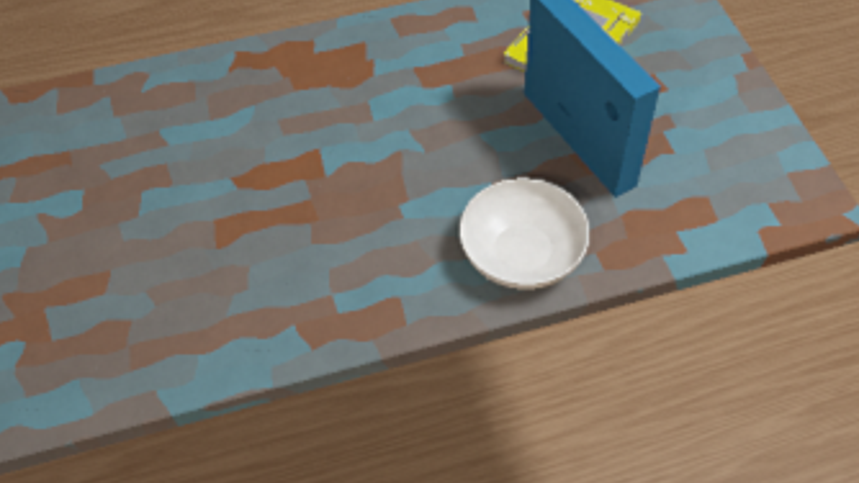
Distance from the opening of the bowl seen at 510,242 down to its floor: 0.037m
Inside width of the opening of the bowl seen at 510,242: 0.142m
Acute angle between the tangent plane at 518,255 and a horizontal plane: 1 degree
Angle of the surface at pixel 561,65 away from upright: 0 degrees
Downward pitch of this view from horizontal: 55 degrees
